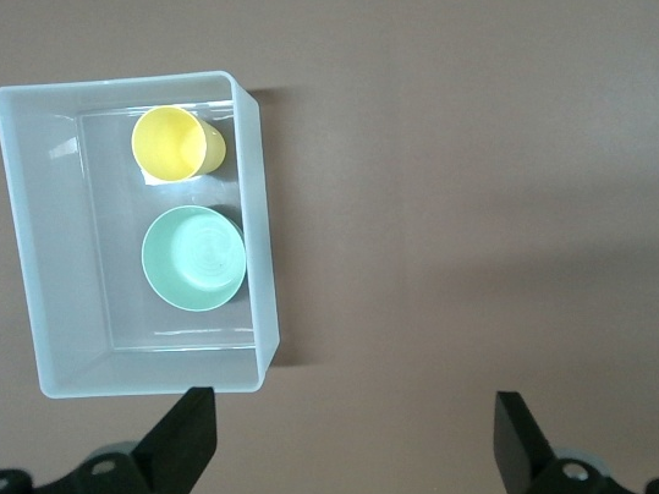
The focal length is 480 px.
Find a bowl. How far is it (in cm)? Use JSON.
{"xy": [195, 259], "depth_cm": 57.2}
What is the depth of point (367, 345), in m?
0.579
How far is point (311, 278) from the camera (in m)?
0.571
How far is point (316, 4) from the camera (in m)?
0.531
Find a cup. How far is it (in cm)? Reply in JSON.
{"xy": [175, 143], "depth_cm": 52.4}
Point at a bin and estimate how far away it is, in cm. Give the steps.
Location: (40, 246)
Edges: (123, 80), (152, 394)
Span in the image = √((152 - 123)² + (394 - 80)²) = 315 px
Physical span ≈ 32.1 cm
Distance from the camera = focal length · physical span / span in the image = 480 · 32.1 / 315 = 48.9 cm
